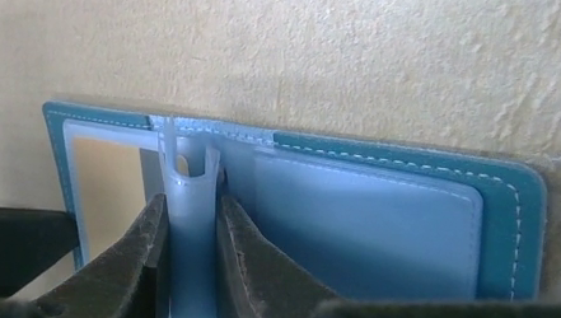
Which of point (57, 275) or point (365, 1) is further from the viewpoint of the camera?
point (57, 275)

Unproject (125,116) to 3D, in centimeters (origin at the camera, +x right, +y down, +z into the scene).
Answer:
(-4.8, -1.3, 16.6)

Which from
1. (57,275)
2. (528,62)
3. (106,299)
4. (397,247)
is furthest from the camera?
(57,275)

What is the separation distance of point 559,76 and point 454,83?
1.7cm

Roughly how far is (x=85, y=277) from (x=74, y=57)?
0.369 feet

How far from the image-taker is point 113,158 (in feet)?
0.558

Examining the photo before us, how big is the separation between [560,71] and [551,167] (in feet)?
0.057

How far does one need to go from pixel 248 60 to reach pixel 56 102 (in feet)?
0.294

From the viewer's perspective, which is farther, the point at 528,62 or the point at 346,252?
the point at 346,252

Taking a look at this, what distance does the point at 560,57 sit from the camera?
0.100 metres

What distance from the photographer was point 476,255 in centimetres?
11.6

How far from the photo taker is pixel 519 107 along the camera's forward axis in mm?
107

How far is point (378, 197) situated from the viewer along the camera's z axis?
0.408ft

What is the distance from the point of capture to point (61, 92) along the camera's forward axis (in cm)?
18.8

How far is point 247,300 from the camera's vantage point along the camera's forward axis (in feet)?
0.257

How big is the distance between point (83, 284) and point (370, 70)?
0.073m

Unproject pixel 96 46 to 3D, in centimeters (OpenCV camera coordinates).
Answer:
(-5.9, -3.6, 16.9)

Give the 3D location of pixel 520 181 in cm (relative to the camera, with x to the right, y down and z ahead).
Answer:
(4.3, 0.4, 10.8)

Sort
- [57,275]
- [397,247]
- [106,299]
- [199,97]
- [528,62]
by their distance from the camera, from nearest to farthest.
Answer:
[106,299], [528,62], [397,247], [199,97], [57,275]

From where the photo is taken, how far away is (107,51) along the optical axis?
16.7cm

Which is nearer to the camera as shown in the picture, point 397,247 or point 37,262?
point 397,247

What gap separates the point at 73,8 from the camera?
17.1cm

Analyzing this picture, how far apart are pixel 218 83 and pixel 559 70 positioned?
3.05 inches
